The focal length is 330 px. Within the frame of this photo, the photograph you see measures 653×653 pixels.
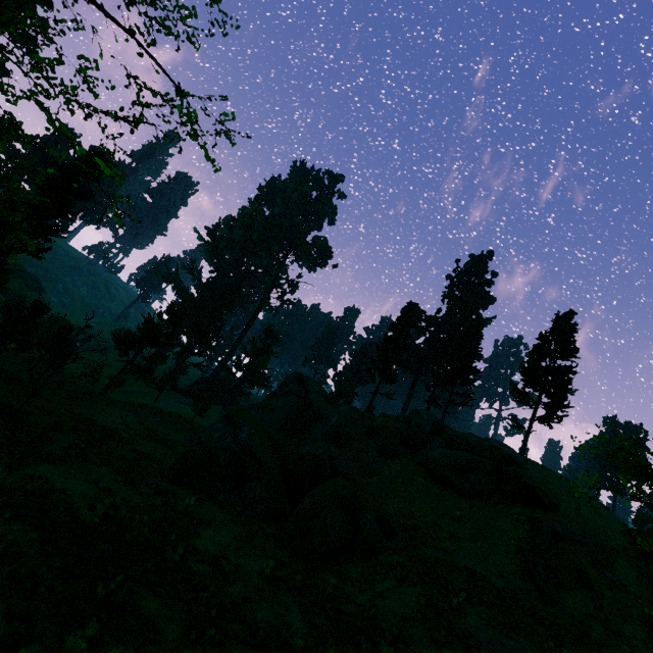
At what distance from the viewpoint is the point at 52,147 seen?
71.6 metres

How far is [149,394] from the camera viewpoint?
51.4 metres

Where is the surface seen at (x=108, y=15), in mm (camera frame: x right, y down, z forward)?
(-5640, -8044, 8453)

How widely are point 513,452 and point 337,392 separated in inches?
1108

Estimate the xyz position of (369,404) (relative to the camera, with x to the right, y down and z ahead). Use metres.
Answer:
(5.17, 9.30, 38.91)

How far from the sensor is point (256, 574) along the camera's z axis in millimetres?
11352

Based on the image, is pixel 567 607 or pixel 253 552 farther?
pixel 567 607

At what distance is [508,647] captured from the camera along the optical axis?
35.2 feet

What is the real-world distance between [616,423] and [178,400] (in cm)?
8825

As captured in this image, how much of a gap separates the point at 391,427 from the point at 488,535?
36.0ft

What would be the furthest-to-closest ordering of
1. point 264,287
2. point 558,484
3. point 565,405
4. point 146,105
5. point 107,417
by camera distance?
point 264,287 → point 565,405 → point 107,417 → point 558,484 → point 146,105

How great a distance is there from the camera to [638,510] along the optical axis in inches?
2517

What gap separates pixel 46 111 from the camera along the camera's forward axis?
7766 millimetres

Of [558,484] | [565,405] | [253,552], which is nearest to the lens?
[253,552]

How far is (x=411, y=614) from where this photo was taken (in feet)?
37.5

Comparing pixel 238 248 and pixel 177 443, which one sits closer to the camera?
pixel 177 443

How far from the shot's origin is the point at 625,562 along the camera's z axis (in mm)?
18422

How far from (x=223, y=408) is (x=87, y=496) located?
143 ft

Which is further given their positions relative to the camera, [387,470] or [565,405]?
[565,405]

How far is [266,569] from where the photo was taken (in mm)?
11398

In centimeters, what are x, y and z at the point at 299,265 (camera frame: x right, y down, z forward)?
(-602, -1353, 7275)

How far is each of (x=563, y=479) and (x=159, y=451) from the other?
28.8 metres

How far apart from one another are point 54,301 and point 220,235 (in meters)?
45.2
